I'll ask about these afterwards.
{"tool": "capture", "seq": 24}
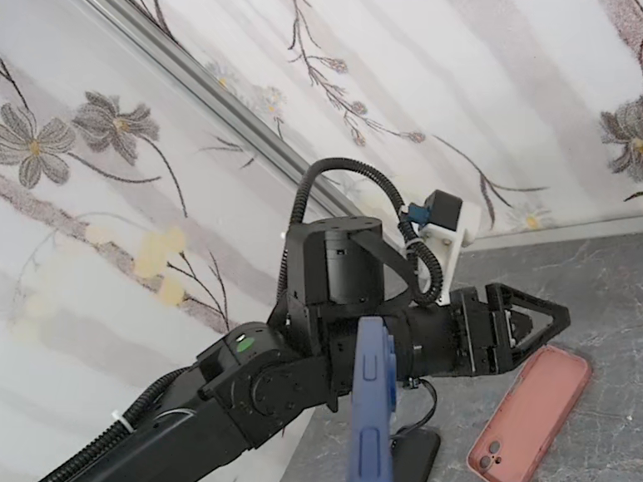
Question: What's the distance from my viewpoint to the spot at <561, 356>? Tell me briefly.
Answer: Around 22.0 in.

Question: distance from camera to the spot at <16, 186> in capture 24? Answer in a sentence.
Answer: The spot at <16, 186> in capture 24 sits about 30.3 in away.

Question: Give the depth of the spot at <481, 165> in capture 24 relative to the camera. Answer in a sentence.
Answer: It's roughly 28.2 in from the lens.

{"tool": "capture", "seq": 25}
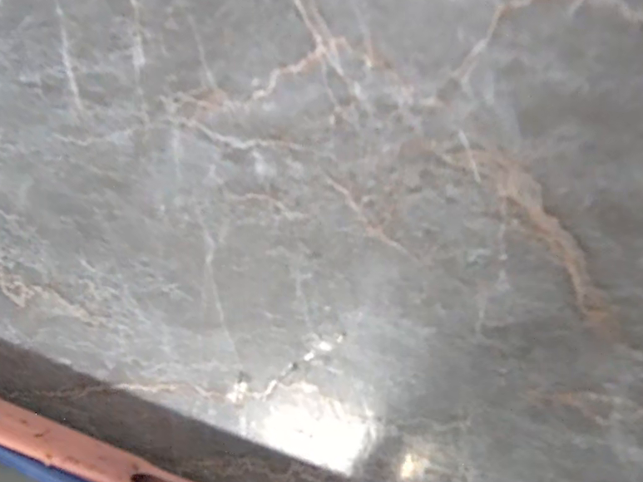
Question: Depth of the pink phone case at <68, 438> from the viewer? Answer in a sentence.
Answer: I'd estimate 4.6 in.

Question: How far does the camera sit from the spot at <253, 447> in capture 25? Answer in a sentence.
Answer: It's roughly 4.1 in from the lens.

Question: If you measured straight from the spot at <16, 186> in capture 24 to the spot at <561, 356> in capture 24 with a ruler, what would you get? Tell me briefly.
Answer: Roughly 27.1 in.

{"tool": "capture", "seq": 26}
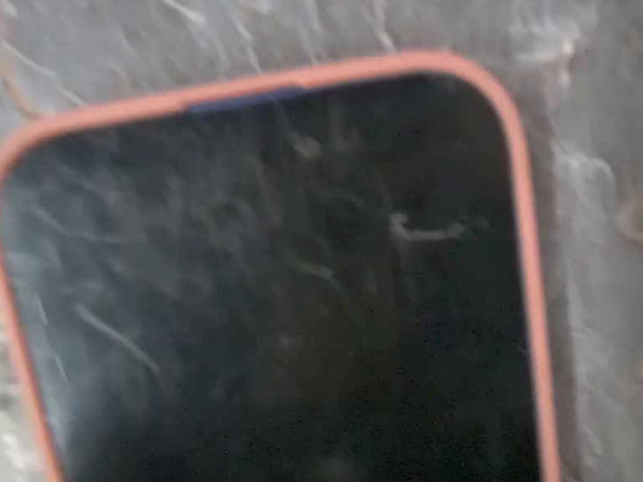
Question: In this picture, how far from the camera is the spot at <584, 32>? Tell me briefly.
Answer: 3.5 in from the camera.

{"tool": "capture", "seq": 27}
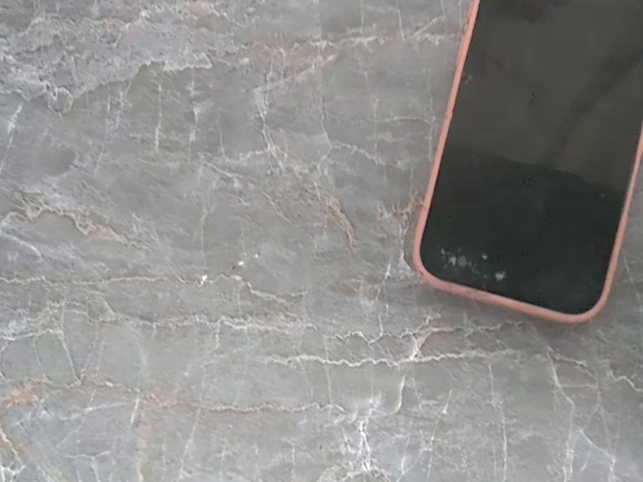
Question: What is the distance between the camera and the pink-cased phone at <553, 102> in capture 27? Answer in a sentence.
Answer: The camera is 8.6 in from the pink-cased phone at <553, 102> in capture 27.

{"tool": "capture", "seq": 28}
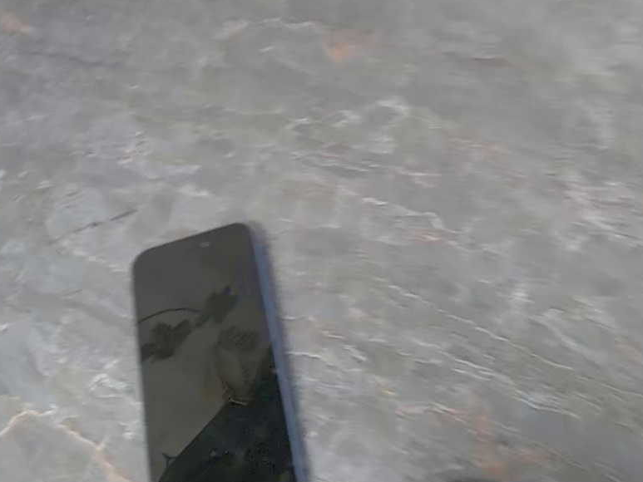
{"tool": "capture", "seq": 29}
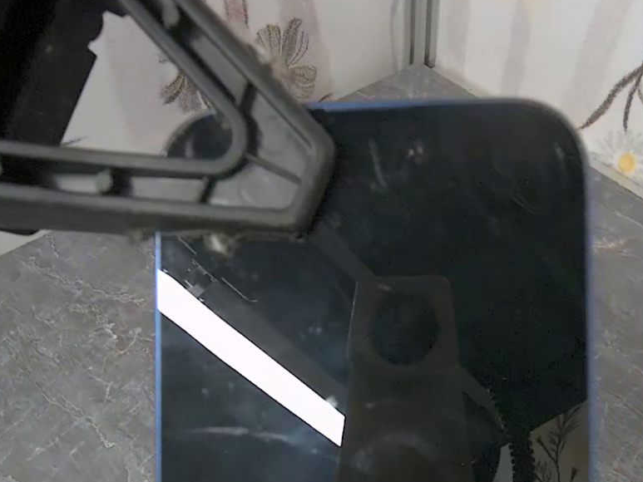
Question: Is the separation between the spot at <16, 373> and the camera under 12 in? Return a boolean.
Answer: False

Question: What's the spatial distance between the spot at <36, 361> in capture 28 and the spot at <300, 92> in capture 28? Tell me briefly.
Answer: roughly 8.3 in

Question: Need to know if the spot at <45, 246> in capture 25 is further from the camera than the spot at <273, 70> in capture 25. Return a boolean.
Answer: True

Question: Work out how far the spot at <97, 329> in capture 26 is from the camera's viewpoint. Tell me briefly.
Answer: Roughly 3.2 in.

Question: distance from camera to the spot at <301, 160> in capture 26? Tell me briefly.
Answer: Looks like 3.1 in.

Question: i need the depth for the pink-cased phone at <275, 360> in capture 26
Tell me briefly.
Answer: Maybe 3.2 in.

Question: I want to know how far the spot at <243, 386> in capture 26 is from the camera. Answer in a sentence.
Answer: I'd estimate 3.2 in.

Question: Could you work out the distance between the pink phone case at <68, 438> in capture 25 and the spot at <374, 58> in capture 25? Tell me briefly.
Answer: Straight line: 3.6 in.

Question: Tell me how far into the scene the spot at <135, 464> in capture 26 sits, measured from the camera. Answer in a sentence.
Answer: That's 3.2 in.

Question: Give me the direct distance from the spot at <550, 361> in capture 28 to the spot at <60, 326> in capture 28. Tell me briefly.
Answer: Just about 10.2 in.

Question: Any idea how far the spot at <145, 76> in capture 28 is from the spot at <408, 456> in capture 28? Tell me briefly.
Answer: 11.2 in or so.

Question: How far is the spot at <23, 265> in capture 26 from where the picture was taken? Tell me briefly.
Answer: Roughly 3.2 in.

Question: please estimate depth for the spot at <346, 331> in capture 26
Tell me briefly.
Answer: Looks like 3.2 in.

